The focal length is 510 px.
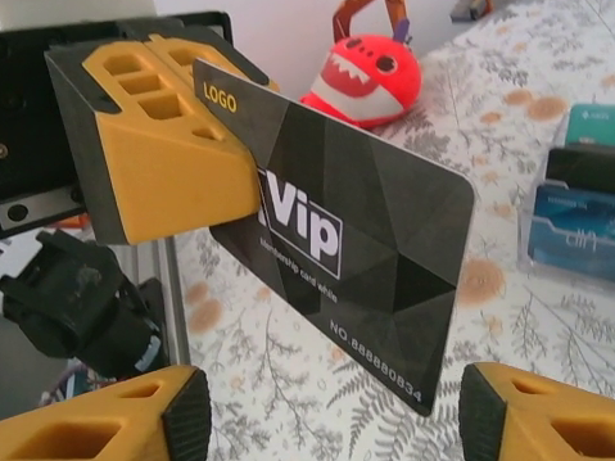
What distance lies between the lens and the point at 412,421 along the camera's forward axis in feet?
1.146

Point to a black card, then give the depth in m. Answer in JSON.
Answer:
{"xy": [331, 247], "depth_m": 0.107}

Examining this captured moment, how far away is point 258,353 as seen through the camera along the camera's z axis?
45.4 cm

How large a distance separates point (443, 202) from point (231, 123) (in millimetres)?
61

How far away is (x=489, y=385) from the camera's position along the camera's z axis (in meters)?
0.080

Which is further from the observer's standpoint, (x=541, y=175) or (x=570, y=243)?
(x=541, y=175)

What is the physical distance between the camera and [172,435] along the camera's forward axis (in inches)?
3.08

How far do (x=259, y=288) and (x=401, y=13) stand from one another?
474mm

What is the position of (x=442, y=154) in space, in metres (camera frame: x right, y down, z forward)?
(0.143, -0.080, 0.525)

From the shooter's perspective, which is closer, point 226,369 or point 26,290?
point 26,290

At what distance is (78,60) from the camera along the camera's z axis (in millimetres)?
135

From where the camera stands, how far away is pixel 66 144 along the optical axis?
16.7cm

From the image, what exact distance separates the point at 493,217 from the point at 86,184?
36.8 centimetres

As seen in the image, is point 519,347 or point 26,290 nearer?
point 519,347

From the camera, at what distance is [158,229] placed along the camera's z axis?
0.129m

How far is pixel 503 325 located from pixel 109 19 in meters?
0.322

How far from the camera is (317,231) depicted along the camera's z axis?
0.357 feet

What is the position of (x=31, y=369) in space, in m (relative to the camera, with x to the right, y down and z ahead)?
(-0.304, 0.153, 0.578)
